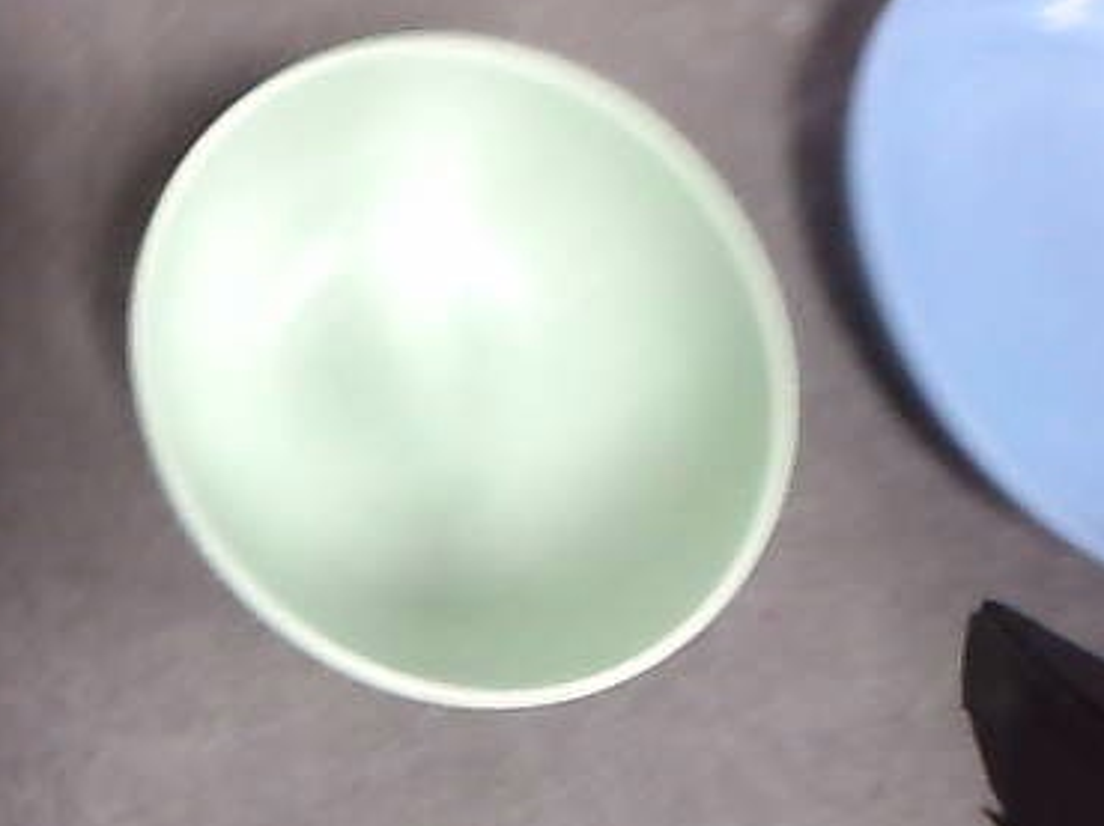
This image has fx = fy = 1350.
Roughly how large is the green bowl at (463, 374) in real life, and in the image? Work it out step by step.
Real size ~ 13.6 cm
Edge pixels: (463, 37), (463, 705)
Size in the image = 705 - 37 = 668 px
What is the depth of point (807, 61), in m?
0.39
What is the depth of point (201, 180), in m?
0.26
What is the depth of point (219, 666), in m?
0.29
